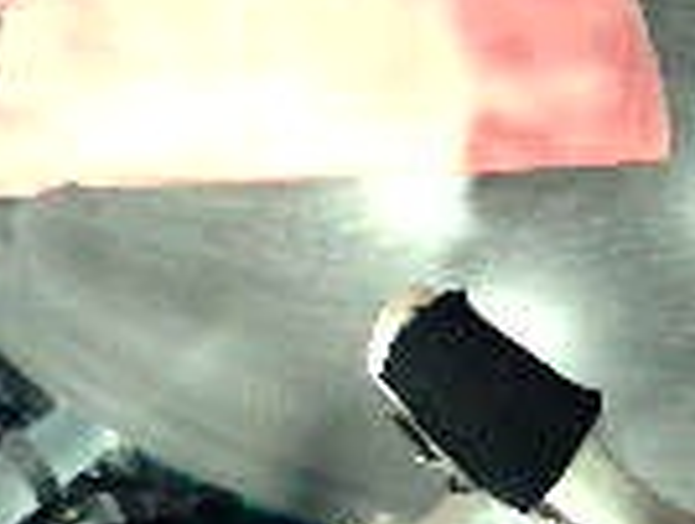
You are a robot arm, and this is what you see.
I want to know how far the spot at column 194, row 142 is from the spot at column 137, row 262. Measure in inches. 4.4 inches
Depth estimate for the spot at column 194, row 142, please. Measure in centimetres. 18.3 centimetres
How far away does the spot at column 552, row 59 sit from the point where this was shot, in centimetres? 12.3 centimetres
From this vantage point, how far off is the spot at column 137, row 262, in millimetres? 248 millimetres
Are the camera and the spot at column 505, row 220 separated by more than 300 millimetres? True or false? False
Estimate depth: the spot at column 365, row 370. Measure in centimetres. 21.8 centimetres
